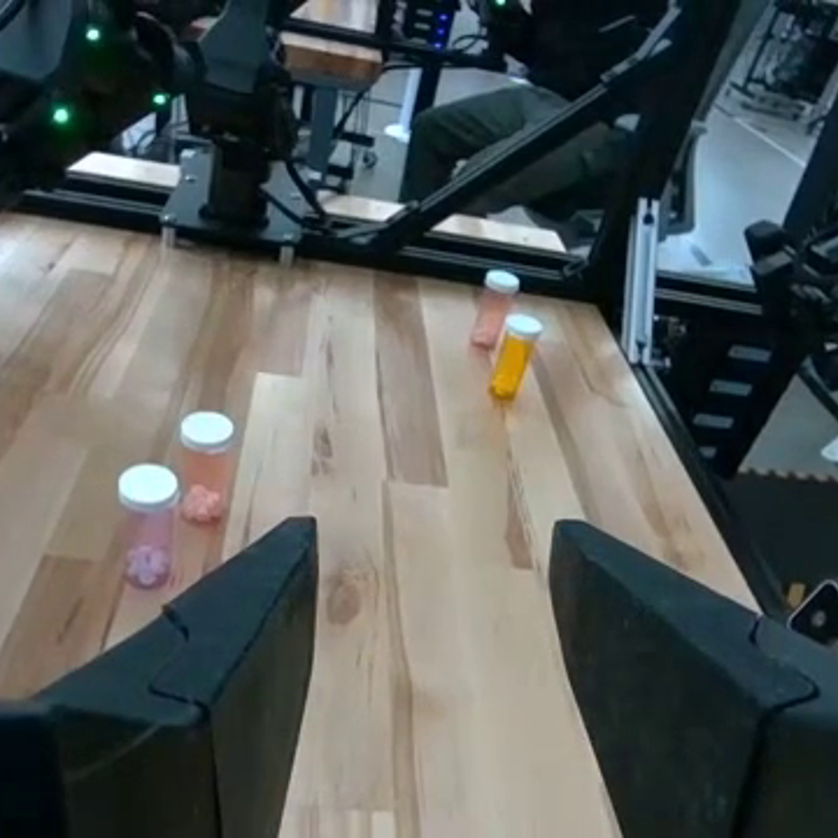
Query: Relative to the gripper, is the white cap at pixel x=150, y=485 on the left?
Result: Yes.
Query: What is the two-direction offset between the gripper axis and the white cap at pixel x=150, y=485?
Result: 11.6 cm to the left, 8.8 cm down.
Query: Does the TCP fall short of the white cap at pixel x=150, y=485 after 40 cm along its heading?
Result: No.
